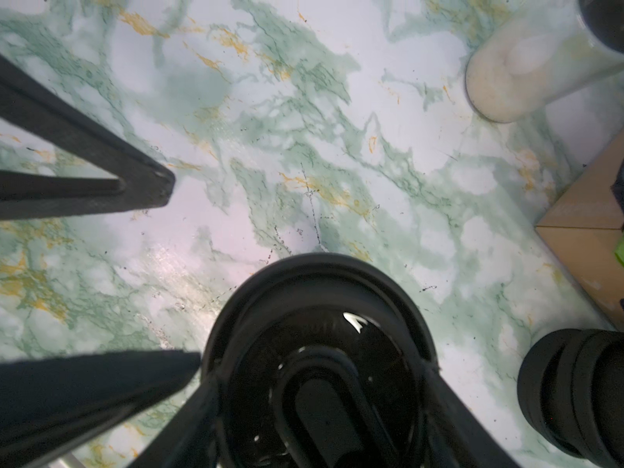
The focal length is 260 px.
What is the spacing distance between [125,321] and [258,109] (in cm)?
18.2

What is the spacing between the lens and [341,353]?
0.09 metres

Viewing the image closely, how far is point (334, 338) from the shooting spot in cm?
8.5

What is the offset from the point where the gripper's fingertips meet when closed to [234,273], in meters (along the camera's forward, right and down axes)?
(0.108, -0.060, -0.020)

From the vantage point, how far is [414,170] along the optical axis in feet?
0.68

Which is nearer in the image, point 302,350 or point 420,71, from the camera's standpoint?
point 302,350

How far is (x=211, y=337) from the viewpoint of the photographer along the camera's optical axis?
0.315 ft

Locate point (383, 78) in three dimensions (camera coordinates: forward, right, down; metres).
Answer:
(0.201, 0.056, -0.115)

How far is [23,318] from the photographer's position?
0.20m

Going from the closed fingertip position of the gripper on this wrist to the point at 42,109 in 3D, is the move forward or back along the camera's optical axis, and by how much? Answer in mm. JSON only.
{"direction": "back", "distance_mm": 29}

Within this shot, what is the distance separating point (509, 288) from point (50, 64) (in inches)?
15.26

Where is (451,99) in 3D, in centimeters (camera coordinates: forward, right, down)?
(20.4, 11.2, -10.1)

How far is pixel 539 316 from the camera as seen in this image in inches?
8.50

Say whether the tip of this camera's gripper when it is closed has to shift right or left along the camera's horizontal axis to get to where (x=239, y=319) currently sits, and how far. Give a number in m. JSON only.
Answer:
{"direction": "left", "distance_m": 0.027}

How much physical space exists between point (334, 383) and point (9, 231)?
0.26 m

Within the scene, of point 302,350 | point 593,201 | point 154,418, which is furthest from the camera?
point 154,418

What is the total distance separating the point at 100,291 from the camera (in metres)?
0.20

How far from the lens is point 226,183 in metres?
0.20

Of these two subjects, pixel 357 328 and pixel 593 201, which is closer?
pixel 357 328

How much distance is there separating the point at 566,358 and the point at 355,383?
208 mm

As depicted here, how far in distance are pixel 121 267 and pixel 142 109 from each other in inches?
4.45

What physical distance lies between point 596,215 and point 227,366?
9.44 inches

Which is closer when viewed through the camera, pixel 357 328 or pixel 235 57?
pixel 357 328

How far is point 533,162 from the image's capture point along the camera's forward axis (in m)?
0.21

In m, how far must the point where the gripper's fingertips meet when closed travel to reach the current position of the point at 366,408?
0.02

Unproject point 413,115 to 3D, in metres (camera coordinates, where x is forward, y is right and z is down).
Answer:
(0.204, 0.081, -0.089)

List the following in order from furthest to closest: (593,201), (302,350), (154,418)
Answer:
(154,418) → (593,201) → (302,350)
